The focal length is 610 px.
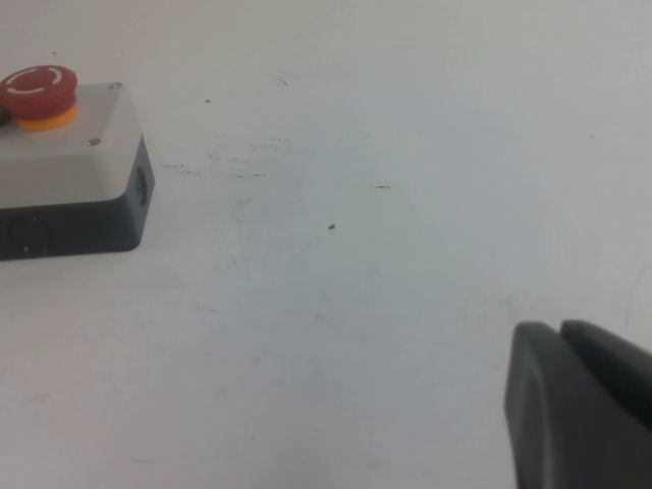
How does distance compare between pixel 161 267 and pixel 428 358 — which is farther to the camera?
pixel 161 267

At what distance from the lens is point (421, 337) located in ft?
0.903

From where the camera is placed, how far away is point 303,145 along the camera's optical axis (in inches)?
15.74

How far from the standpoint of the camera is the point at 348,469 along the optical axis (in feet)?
0.760

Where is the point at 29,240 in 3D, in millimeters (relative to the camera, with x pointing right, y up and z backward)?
(-151, 6, -325)

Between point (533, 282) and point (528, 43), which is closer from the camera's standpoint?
point (533, 282)

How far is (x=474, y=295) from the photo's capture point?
29.2 centimetres

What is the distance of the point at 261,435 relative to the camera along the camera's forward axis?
24.5cm

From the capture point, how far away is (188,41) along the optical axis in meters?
0.528

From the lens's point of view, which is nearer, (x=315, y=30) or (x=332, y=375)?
(x=332, y=375)

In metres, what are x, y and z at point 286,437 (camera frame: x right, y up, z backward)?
(-0.012, -0.074, -0.243)

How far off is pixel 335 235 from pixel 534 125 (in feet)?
0.525

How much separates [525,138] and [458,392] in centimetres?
19.9

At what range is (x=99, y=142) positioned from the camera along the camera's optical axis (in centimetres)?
30.1

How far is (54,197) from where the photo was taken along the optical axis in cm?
30.8

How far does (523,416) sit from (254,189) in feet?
0.917

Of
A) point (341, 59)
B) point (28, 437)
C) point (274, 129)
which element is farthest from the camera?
point (341, 59)

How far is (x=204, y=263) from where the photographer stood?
0.323 m

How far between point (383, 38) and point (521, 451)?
453 mm

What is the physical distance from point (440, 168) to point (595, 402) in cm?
30.4

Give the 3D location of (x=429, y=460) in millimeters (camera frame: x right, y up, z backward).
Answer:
(42, -79, -232)

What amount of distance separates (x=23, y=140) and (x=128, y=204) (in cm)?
5.7

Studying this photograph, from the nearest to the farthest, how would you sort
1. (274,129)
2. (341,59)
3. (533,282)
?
1. (533,282)
2. (274,129)
3. (341,59)
